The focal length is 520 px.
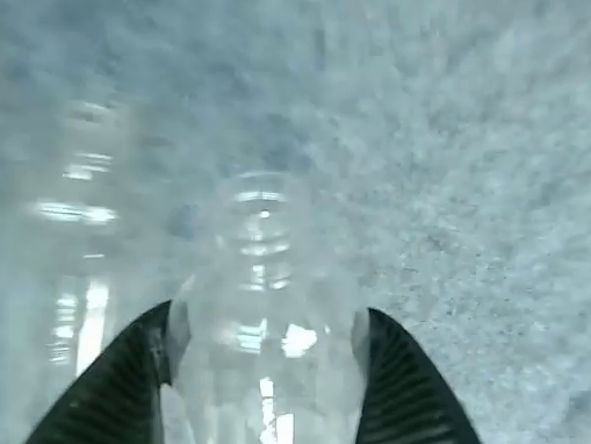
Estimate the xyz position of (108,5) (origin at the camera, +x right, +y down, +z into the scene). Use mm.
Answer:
(-47, -54, 130)

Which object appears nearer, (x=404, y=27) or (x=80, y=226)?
(x=404, y=27)

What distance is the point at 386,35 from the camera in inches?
5.13

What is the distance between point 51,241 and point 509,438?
0.580 feet

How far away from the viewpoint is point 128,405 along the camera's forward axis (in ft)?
0.296

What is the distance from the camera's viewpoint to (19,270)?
171 millimetres

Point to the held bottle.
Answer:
(262,246)

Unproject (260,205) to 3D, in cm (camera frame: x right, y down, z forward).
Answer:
(-1.0, -0.5, 14.9)

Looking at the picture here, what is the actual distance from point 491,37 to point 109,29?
0.095 m

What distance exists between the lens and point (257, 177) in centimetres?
15.0

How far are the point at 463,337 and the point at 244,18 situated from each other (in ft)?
0.398

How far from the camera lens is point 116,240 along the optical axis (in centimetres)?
16.4

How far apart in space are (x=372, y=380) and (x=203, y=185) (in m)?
0.078

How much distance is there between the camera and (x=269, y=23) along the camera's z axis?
13.0 centimetres

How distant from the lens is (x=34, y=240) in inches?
6.51

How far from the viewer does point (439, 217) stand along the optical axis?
0.155 meters

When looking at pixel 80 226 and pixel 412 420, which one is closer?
pixel 412 420

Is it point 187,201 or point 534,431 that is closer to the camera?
point 187,201
